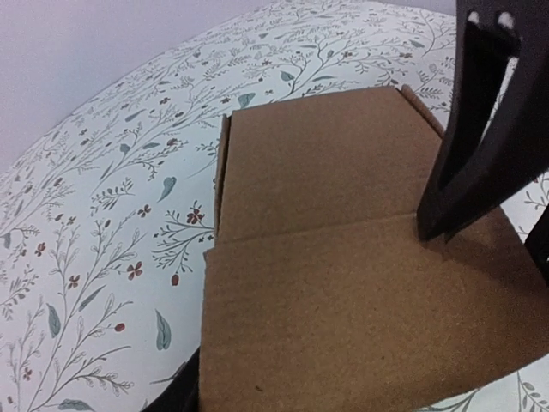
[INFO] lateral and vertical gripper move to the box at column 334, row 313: Right: 16 millimetres, up: 31 millimetres.
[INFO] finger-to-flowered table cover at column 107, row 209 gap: 209 millimetres.
